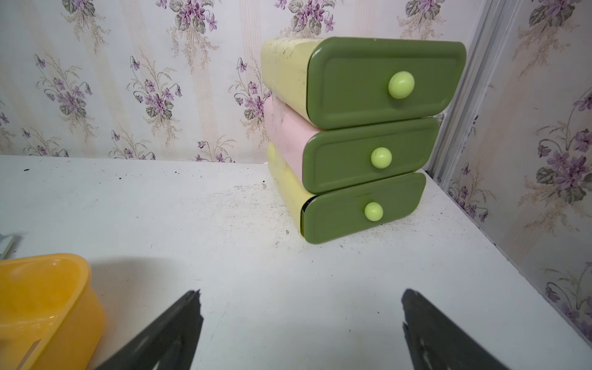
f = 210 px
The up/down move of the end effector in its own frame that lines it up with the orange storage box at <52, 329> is 5.6 centimetres down.
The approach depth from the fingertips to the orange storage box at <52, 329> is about 2.0 centimetres.
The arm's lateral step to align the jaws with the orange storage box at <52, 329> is 16.5 centimetres left.
